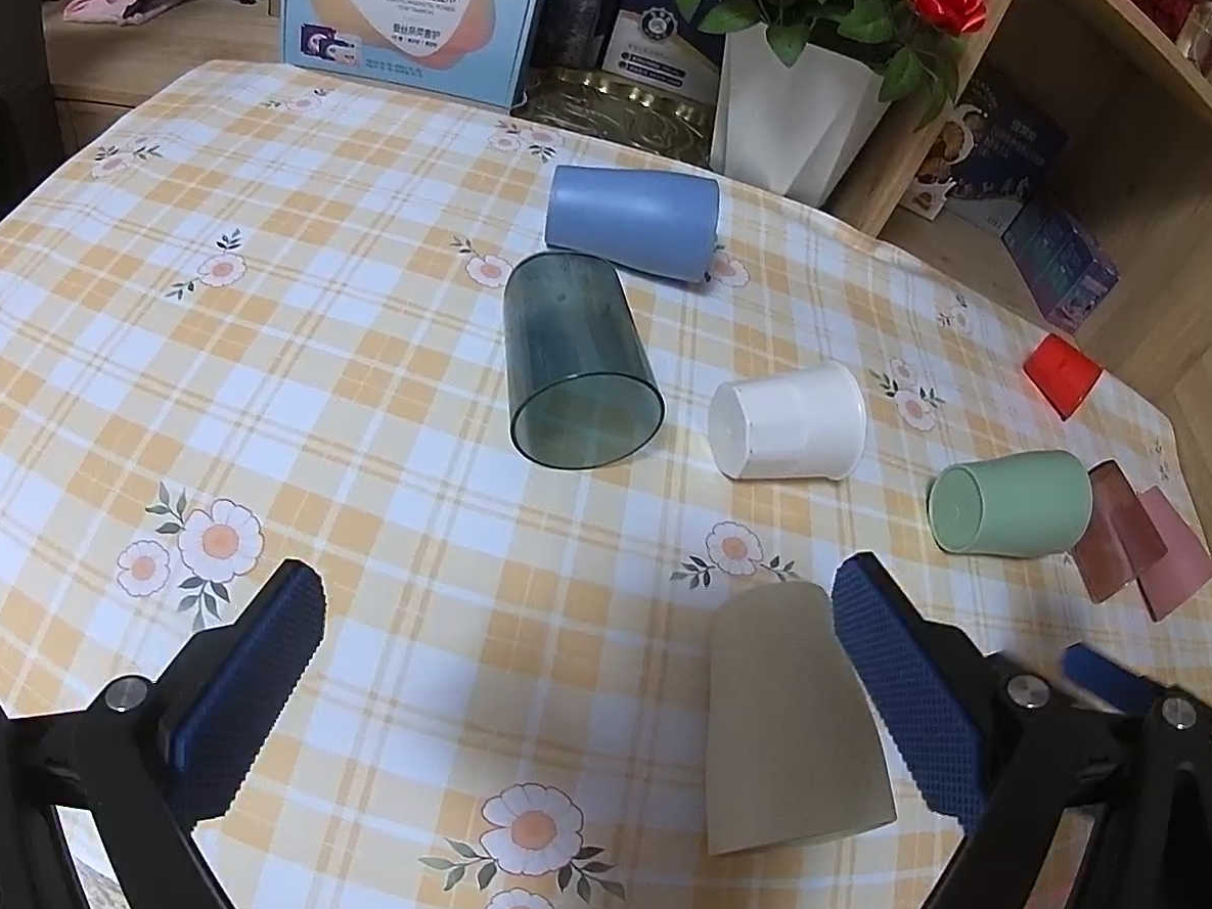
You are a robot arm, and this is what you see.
<question>In screen terms, is the white cup seen at x=786, y=426 up or down from the blue cup seen at x=649, y=224? Format: JSON</question>
<answer>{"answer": "down"}</answer>
<question>To get the mint cup seen at x=1025, y=505 to the horizontal middle of the wrist-camera image, which way does it need to be moved sideways? Format: JSON</question>
<answer>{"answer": "left"}</answer>
<question>Which direction, right or left, gets the mint cup seen at x=1025, y=505 over to the blue cup seen at x=649, y=224? Format: JSON</question>
<answer>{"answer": "left"}</answer>
<question>Which way does the mint cup seen at x=1025, y=505 have to go in the picture to reach the blue cup seen at x=649, y=224? Up or down? Format: JSON</question>
<answer>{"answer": "up"}</answer>
